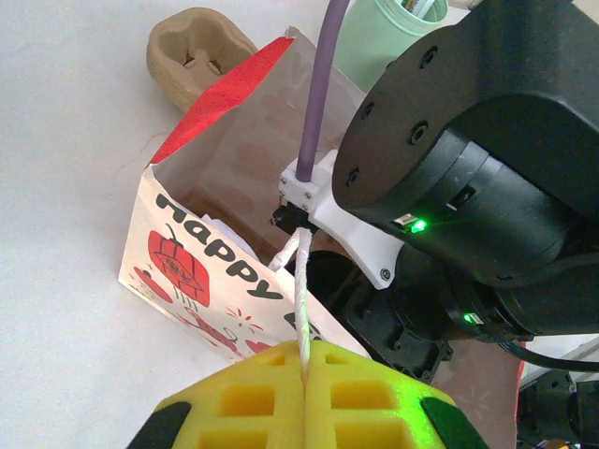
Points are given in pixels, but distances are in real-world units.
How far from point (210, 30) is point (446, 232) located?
0.40 metres

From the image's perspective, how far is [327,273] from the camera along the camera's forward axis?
0.858 ft

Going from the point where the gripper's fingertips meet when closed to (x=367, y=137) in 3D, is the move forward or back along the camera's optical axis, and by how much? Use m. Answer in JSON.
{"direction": "forward", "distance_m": 0.021}

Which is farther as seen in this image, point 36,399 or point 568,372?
point 568,372

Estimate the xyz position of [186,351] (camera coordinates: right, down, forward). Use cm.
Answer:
(-11.2, 12.6, 36.2)

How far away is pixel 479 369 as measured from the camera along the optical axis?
21.2cm

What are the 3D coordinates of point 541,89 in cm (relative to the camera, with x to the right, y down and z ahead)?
(4.5, -2.5, 6.8)

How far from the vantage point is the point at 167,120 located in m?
0.42

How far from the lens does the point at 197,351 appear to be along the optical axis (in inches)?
14.42

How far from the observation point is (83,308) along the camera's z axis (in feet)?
1.10

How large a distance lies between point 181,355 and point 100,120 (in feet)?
0.86

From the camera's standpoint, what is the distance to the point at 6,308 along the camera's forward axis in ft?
1.02

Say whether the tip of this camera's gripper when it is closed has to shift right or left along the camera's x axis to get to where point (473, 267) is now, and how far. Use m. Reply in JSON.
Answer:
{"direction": "right", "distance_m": 0.053}

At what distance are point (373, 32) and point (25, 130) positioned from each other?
405mm

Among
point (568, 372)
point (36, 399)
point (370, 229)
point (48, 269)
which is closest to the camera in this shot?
point (370, 229)

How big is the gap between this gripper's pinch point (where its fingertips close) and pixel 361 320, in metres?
0.09

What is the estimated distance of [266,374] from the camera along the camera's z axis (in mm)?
73

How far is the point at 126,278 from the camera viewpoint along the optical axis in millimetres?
321

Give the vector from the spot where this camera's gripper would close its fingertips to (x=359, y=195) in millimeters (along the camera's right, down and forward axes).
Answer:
(16, -43, 12)

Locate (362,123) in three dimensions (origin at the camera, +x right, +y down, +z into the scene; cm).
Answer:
(2.1, -3.4, 12.4)

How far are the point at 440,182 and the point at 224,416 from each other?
0.07 m

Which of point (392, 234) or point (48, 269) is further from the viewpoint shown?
point (48, 269)

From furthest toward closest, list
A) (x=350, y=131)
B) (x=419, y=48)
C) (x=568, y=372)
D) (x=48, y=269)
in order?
(x=568, y=372) → (x=48, y=269) → (x=350, y=131) → (x=419, y=48)

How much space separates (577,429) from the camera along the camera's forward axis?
1.474 feet

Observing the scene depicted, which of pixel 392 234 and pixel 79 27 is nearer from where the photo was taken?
pixel 392 234

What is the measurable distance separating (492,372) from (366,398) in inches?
6.84

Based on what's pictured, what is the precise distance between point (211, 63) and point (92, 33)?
139mm
